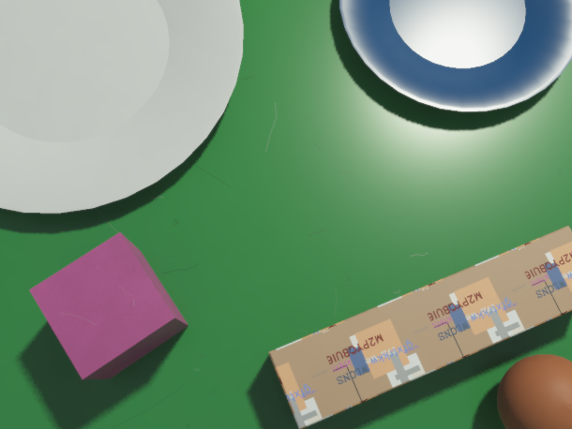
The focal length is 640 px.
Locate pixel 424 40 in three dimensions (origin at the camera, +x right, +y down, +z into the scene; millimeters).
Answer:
(97, -122, 447)

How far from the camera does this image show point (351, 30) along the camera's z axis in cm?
43.6

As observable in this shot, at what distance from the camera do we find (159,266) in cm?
40.8

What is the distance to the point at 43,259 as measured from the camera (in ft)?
1.337

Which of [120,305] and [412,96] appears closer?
[120,305]

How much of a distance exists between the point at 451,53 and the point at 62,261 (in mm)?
298

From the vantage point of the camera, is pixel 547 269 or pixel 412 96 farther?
pixel 412 96

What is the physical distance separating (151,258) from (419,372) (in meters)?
0.180

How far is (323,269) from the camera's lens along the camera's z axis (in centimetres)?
41.0

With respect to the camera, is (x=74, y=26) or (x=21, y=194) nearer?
(x=21, y=194)

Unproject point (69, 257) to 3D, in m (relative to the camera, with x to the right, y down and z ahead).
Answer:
(-0.139, 0.027, 0.408)

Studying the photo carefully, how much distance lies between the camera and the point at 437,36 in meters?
0.448

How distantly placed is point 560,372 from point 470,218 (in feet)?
0.373

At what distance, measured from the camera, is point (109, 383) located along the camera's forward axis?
1.278 feet

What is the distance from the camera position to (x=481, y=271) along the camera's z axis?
37.3cm

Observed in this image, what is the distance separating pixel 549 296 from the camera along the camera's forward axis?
370 millimetres

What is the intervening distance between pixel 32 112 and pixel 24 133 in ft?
0.050
